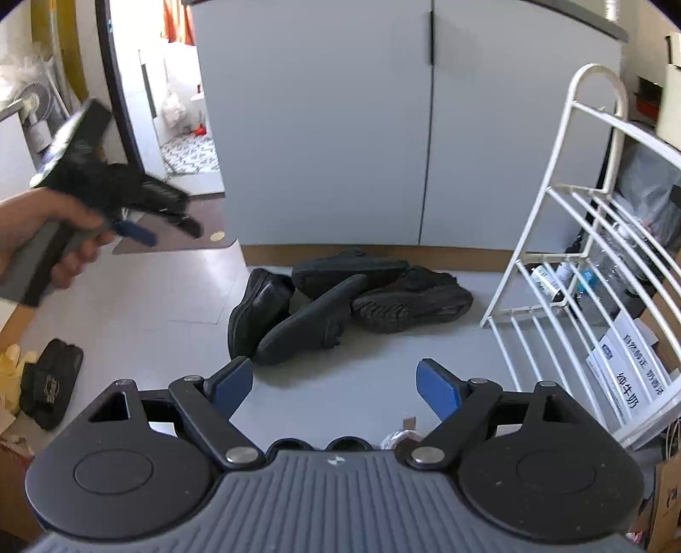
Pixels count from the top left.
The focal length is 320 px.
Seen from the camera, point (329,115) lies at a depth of 588 millimetres.
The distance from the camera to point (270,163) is 675 millimetres.
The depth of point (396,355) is 675 millimetres.
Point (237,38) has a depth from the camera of 465 millimetres.
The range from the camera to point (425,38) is 446 millimetres.
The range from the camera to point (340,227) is 788 millimetres.
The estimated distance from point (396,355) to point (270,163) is 519 millimetres.
